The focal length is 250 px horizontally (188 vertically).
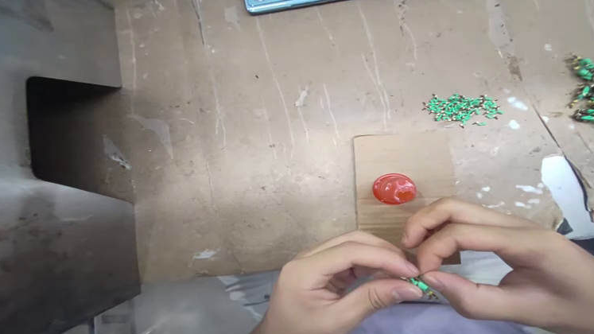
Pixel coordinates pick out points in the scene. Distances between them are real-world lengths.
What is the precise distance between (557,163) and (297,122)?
24.7cm

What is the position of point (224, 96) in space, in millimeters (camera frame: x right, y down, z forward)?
(-71, -93, 271)

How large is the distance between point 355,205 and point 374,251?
0.091m

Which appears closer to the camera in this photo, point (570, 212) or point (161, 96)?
point (570, 212)

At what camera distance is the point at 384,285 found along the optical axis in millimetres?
140

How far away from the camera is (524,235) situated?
11.2 cm

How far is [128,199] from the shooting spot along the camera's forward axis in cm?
28.6

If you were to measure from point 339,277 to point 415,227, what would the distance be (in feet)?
0.253

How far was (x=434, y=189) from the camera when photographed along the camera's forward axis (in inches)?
8.37

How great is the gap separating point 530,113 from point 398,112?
0.118 m

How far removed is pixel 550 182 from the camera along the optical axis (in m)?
0.195

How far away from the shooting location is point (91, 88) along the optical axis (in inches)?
12.09

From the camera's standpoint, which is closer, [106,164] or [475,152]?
[475,152]

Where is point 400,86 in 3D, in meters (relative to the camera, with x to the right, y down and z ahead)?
(0.100, -0.102, 0.235)

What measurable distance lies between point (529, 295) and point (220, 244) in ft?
0.801

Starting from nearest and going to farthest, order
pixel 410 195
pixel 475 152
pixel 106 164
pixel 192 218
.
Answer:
pixel 410 195 → pixel 475 152 → pixel 192 218 → pixel 106 164

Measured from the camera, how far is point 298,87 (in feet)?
0.842

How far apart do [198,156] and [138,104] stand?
99 mm

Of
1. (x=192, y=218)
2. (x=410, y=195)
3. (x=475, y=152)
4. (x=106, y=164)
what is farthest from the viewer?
(x=106, y=164)

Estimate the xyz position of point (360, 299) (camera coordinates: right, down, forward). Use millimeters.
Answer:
(38, 107, 141)

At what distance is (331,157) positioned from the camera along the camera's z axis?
9.44 inches

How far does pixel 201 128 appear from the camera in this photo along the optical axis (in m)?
0.272

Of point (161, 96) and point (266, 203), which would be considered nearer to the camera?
point (266, 203)
